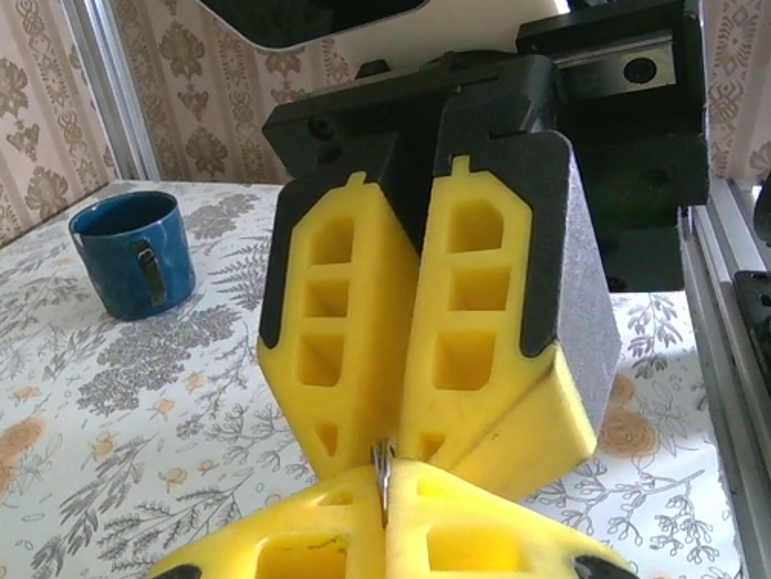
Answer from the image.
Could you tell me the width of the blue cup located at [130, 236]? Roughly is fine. Measured across, the blue cup located at [130, 236] comes to 3 inches.
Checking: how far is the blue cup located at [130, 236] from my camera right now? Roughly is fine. The estimated depth of the blue cup located at [130, 236] from the camera is 18 inches.
